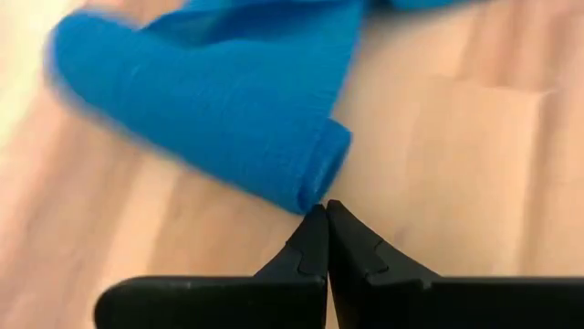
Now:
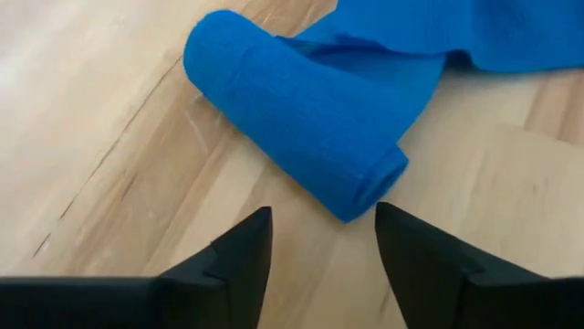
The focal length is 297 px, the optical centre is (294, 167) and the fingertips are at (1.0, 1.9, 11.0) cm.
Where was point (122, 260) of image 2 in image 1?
[44, 301]
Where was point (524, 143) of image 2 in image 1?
[460, 94]
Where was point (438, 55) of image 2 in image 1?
[353, 1]
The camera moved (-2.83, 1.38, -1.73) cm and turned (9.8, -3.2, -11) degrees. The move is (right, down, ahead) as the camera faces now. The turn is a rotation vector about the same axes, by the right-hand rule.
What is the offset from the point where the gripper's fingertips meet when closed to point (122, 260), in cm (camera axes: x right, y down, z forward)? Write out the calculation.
Same point in image 1: (44, 301)
Lens distortion: small
With the camera's turn undone = (44, 301) rotated by (-9.8, 3.2, 11) degrees = (26, 306)
Shift in x = 26 - 122 = -96 px
Pixels from centre = 26 - 294 = -268 px
Depth = (focal length * move right - pixels from centre * move ahead) / shift = (297 * (-2.83) - (-268) * (-1.73)) / (-96) = (-840.51 - 463.64) / (-96) = -1304.15 / (-96) = 13.6 cm
Right of the camera = (x - centre x) * depth / focal length = (122 - 294) * 13.6 / 297 = -7.9 cm
Down from the camera = (y - centre y) * depth / focal length = (260 - 167) * 13.6 / 297 = 4.3 cm
From the fingertips = (right, down, depth) - fingertips = (-7.9, 4.3, 13.6) - (1.0, 1.9, 11.0) = (-8.9, 2.4, 2.6) cm
Between the fingers? no
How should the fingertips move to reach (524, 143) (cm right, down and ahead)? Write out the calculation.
Same point in image 1: (460, 94)
Lens distortion: small
With the camera's turn undone = (460, 94) rotated by (-9.8, 3.2, 11) degrees = (485, 179)
Shift in x = 485 - 524 = -39 px
Pixels from centre = 485 - 294 = 191 px
Depth = (focal length * move right - pixels from centre * move ahead) / shift = (297 * (-2.83) - 191 * (-1.73)) / (-39) = (-840.51 - (-330.43)) / (-39) = -510.08 / (-39) = 13.1 cm
Right of the camera ~ 10.3 cm
Down from the camera ~ -1.0 cm
From the fingertips = (right, down, depth) - fingertips = (10.3, -1.0, 13.1) - (1.0, 1.9, 11.0) = (9.3, -2.9, 2.1) cm
Between the fingers? no
